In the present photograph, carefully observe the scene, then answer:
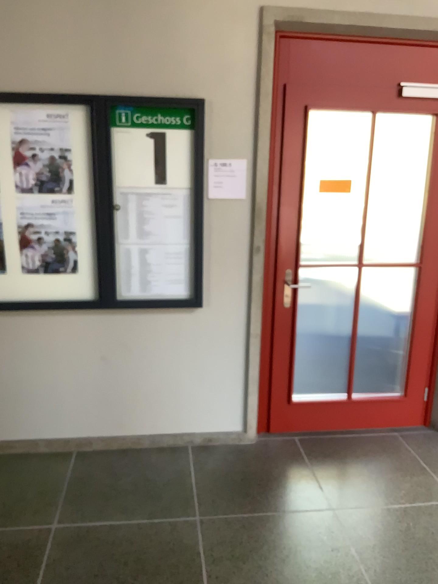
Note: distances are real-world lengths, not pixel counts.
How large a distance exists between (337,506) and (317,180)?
1756 mm

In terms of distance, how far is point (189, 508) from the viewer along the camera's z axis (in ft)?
8.02

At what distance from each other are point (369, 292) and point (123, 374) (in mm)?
1571

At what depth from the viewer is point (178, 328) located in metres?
2.89

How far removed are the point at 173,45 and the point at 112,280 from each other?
50.6 inches

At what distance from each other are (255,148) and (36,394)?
6.19 feet

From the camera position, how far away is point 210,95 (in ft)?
8.57

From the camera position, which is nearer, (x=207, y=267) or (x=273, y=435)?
(x=207, y=267)

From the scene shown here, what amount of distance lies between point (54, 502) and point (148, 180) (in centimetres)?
172

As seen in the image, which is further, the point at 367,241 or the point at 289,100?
the point at 367,241

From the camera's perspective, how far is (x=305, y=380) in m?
3.13

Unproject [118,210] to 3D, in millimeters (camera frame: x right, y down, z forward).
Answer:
(-543, -413, 2688)

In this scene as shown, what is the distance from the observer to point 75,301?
2.76 metres

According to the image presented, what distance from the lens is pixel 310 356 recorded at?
3.09 m

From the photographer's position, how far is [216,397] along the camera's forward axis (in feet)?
9.90

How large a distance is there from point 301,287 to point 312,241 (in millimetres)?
283

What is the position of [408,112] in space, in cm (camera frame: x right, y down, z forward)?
(109, -99, 281)

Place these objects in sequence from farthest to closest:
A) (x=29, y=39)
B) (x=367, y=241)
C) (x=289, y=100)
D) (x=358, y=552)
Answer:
(x=367, y=241), (x=289, y=100), (x=29, y=39), (x=358, y=552)

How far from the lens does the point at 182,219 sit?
2740 millimetres

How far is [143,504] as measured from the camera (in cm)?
246

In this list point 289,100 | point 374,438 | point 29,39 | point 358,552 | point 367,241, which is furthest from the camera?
point 374,438

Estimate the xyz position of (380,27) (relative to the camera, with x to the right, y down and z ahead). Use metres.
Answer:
(0.87, -1.38, 2.64)

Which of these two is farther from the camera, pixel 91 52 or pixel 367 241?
pixel 367 241
